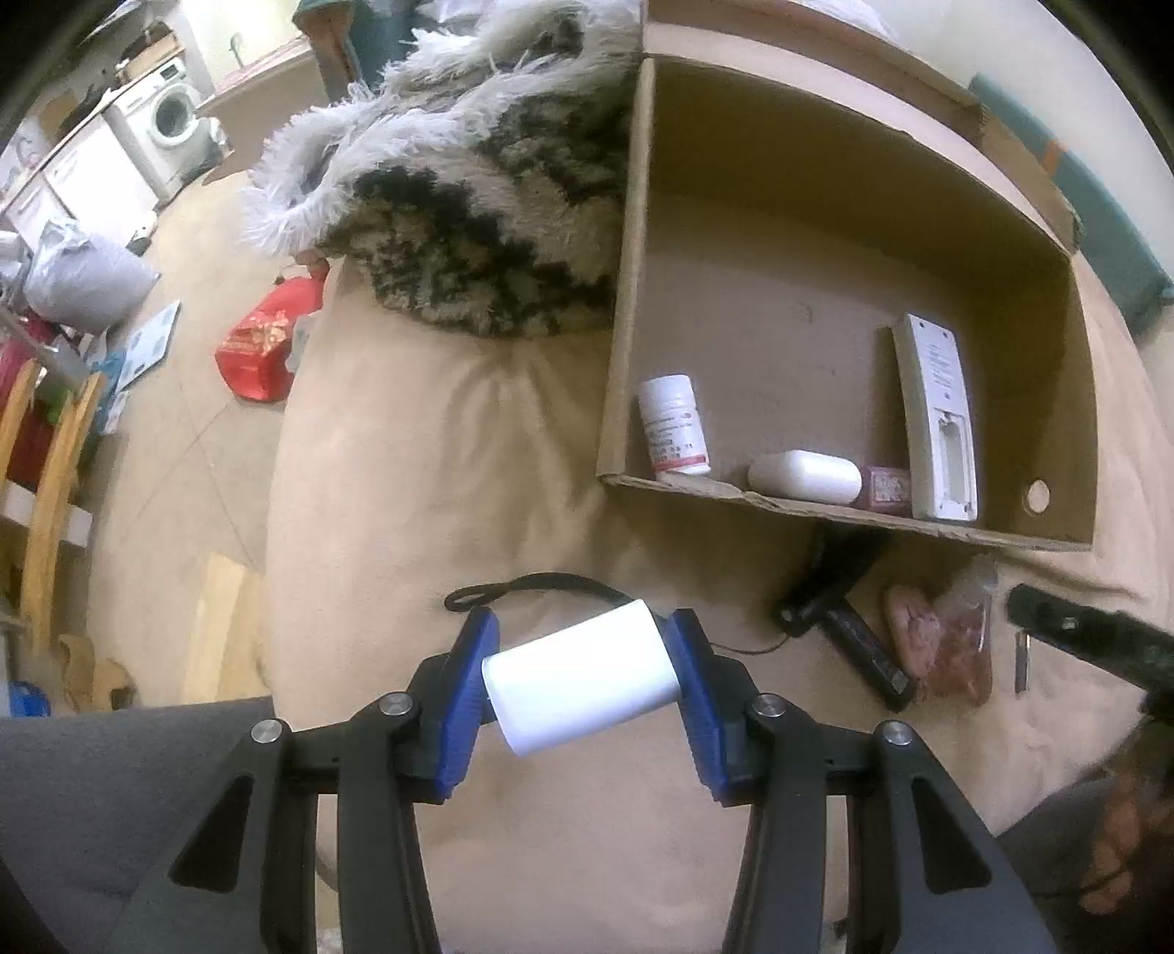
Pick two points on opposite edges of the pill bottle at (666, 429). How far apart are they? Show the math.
Real size ~ 2.7 cm
Edges: (643, 434), (701, 422)
Apparent size = sqrt((701 - 643)**2 + (434 - 422)**2) = 59 px
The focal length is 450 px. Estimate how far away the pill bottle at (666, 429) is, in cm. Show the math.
Distance = focal length * real size / apparent size = 450 * 2.7 / 59 = 20.6 cm
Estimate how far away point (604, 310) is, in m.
0.228
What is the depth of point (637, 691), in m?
0.093
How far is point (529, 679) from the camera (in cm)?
9.3
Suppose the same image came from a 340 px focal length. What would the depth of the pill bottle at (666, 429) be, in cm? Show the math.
Distance = focal length * real size / apparent size = 340 * 2.7 / 59 = 15.6 cm
